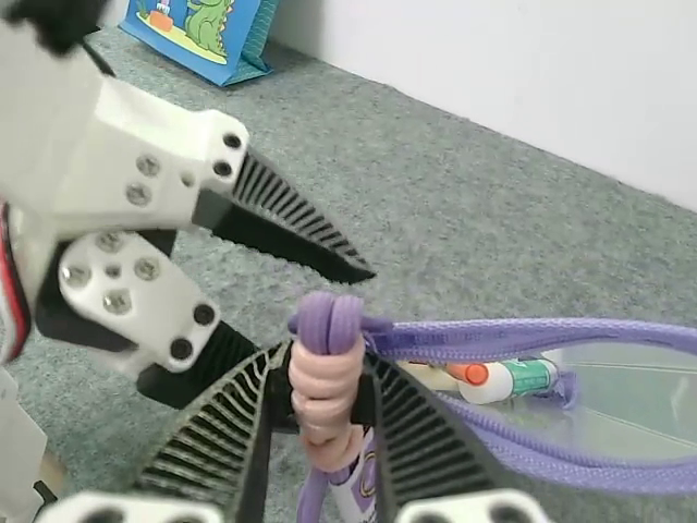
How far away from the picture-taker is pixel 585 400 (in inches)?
12.67

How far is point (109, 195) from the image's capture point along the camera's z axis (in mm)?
114

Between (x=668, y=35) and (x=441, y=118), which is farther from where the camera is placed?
(x=441, y=118)

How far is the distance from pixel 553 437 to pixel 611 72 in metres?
0.345

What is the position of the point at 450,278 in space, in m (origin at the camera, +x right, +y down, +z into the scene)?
(0.073, 0.013, 0.390)

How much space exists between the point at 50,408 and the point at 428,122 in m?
0.446

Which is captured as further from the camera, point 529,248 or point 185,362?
point 529,248

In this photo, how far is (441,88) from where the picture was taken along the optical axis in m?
0.571

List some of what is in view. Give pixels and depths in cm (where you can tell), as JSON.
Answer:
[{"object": "orange-capped stick", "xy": [475, 374]}, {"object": "pouch", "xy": [632, 403], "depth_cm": 32.3}, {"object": "pink-and-purple cord", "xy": [327, 326]}]

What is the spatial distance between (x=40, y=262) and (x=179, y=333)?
0.037 meters

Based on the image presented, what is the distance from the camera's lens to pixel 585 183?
49.5 centimetres

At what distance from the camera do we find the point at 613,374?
338 mm

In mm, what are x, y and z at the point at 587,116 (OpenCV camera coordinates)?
(228, -146, 492)

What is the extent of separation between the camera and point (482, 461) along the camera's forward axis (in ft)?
0.276

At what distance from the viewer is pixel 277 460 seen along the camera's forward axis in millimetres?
280

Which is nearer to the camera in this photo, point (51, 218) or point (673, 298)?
point (51, 218)

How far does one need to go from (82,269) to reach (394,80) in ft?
1.796

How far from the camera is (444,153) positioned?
0.516 metres
